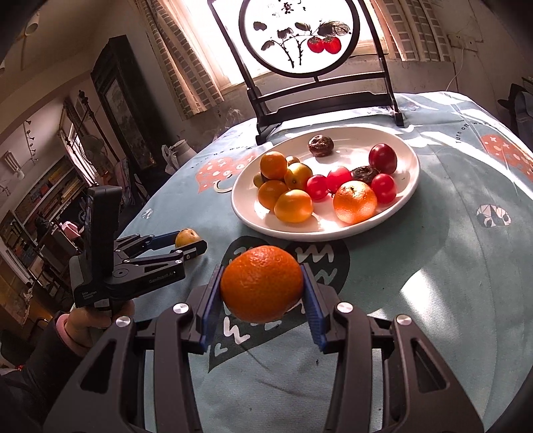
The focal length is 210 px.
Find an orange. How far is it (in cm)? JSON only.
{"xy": [262, 283], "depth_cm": 9.4}
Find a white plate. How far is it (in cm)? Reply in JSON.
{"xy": [354, 142], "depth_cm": 30.9}
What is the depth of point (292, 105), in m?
0.473
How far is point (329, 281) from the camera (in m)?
0.171
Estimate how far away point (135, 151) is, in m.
1.524
